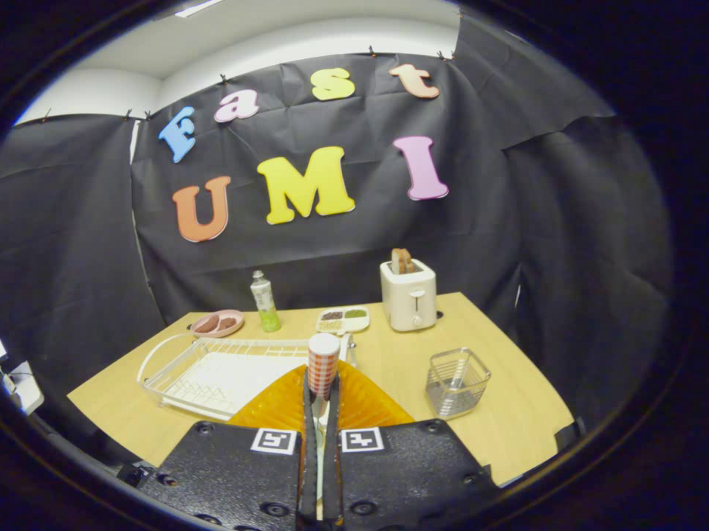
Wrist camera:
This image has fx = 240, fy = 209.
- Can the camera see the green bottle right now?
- Yes
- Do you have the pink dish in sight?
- Yes
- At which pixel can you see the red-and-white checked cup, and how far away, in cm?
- x=323, y=361, 9.2 cm
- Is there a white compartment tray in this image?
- Yes
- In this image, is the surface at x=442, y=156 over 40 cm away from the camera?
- Yes
